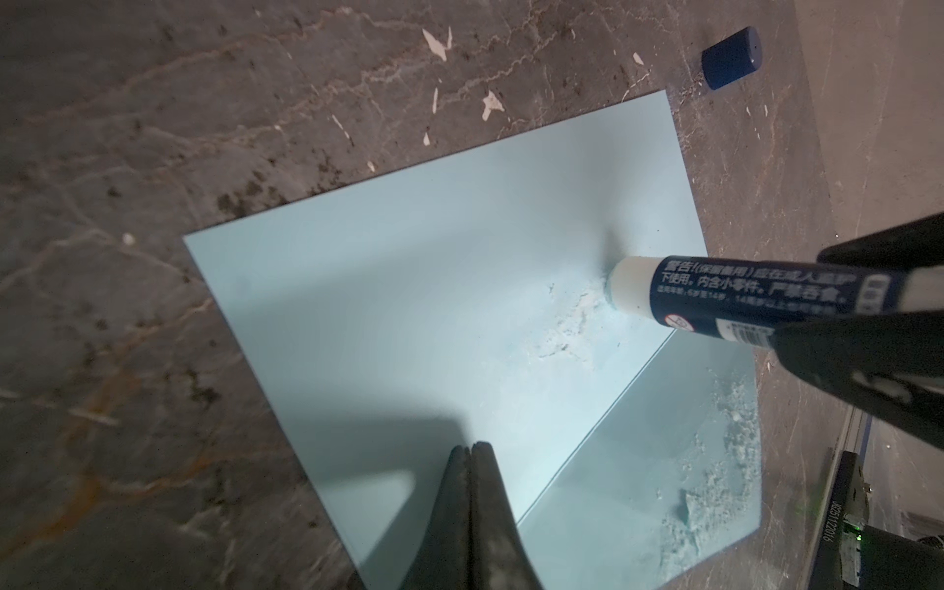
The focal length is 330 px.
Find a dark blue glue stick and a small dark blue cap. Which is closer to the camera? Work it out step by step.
Dark blue glue stick: pixel (722, 298), depth ~ 10.1 cm
Small dark blue cap: pixel (732, 58), depth ~ 20.6 cm
Depths: 10.1 < 20.6
Closer: dark blue glue stick
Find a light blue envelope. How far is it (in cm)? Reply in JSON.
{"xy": [427, 326], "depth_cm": 9.5}
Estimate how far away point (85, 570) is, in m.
0.06
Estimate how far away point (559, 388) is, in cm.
12.1
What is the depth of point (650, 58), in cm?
18.0
